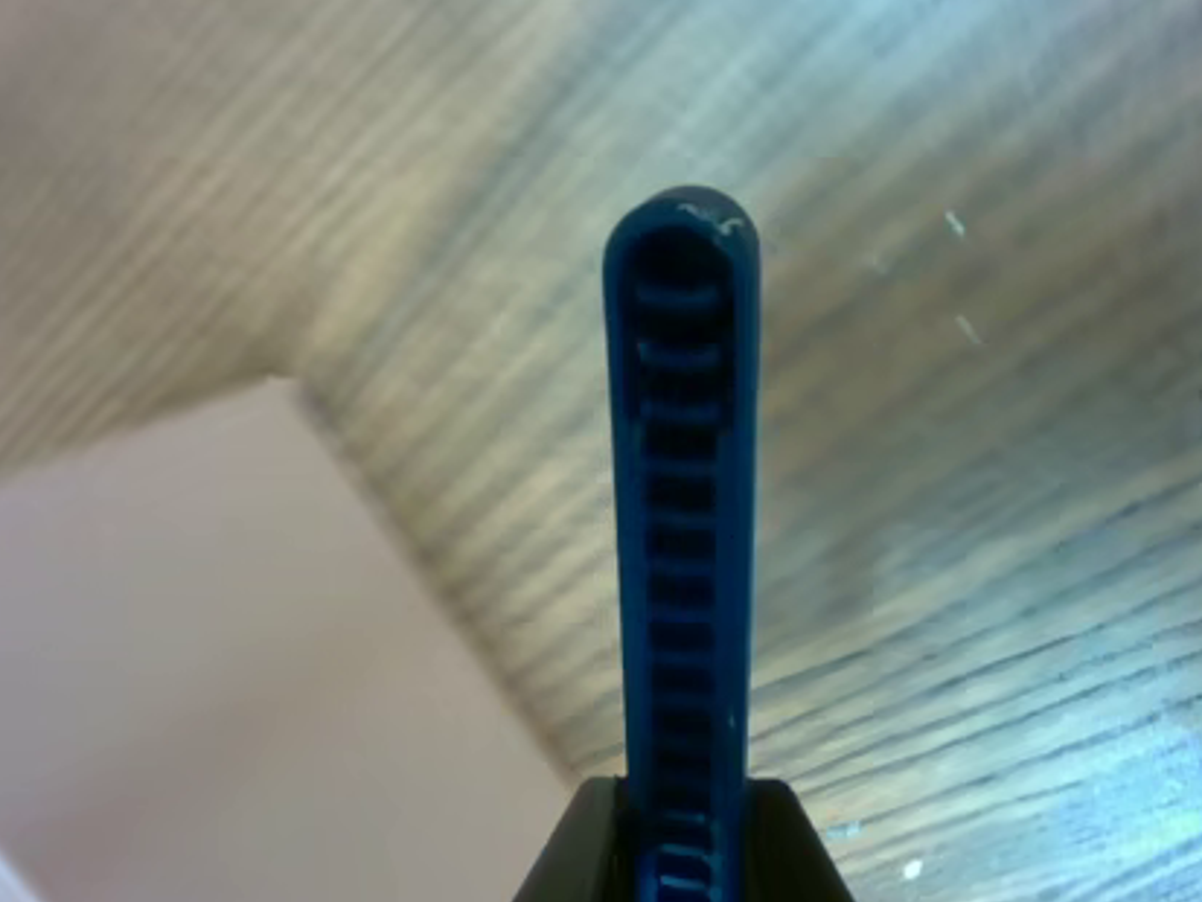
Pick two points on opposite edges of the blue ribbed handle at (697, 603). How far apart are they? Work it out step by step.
Actual size: about 1.0 cm
Opposite edges: (621, 603), (749, 603)
Size in pixels = 749 - 621 = 128 px
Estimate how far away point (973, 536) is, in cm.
17.5
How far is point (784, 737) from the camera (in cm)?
20.0
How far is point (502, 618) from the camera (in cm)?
20.8
